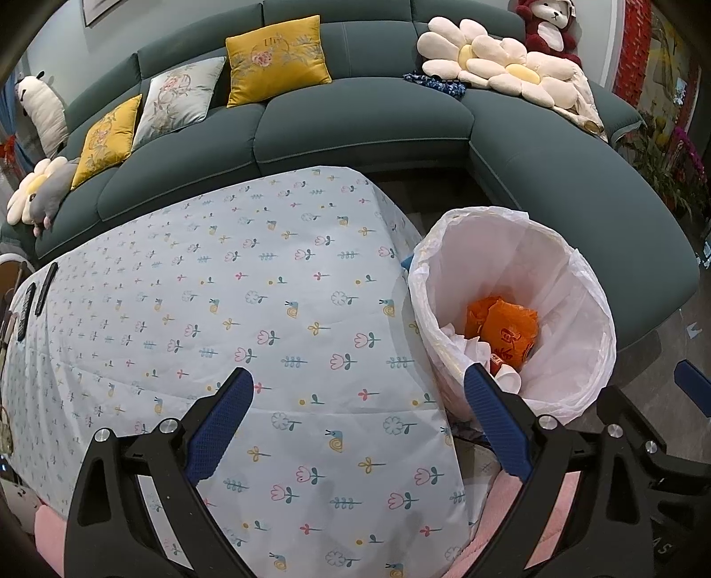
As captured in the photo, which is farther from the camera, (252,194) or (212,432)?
(252,194)

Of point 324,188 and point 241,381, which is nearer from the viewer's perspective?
point 241,381

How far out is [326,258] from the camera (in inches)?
12.26

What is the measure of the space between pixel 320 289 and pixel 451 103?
2.710ft

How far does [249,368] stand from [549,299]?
1.281ft

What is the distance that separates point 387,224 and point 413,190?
79.6 centimetres

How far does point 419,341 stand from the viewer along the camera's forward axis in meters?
0.25

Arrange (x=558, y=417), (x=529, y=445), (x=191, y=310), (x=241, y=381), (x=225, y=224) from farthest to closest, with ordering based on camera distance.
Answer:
1. (x=225, y=224)
2. (x=191, y=310)
3. (x=558, y=417)
4. (x=241, y=381)
5. (x=529, y=445)

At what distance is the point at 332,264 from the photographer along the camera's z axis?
306 mm

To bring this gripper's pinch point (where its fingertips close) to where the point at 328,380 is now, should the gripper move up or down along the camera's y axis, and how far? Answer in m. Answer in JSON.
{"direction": "down", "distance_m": 0.047}

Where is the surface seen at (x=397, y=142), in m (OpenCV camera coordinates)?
(0.121, -0.440, 0.733)

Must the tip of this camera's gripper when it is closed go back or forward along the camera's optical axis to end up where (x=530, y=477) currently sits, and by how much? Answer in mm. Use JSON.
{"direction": "back", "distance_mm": 85}

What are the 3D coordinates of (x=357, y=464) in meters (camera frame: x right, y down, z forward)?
(0.001, 0.144, 0.190)

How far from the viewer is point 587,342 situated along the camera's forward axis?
23.3 cm

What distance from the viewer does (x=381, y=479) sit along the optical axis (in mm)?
182

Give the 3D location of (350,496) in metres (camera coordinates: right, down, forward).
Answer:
(-0.005, 0.168, 0.175)

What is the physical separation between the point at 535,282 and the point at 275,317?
35.4 cm

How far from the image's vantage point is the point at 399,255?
32.8cm

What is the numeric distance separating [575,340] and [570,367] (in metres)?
0.04

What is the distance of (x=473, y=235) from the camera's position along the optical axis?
32.4 cm

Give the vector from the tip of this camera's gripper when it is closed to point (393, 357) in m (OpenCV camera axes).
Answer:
(0.033, 0.027, 0.110)

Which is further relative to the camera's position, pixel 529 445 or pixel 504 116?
pixel 504 116

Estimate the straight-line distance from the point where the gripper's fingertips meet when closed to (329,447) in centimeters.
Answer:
12.2

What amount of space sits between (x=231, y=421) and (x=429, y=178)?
1197mm

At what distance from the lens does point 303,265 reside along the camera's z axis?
12.12 inches

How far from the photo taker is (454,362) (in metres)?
0.20

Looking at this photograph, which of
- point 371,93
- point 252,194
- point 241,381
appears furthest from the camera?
point 371,93
